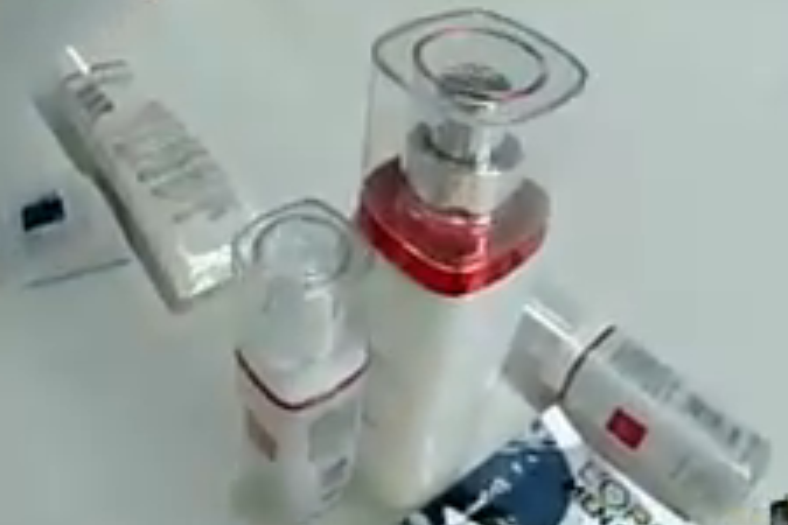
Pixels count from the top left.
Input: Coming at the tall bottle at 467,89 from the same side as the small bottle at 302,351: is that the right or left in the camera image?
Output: left
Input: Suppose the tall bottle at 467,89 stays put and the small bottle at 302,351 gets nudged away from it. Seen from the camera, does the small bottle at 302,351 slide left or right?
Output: left
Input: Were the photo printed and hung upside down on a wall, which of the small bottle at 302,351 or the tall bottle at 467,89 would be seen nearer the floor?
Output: the tall bottle
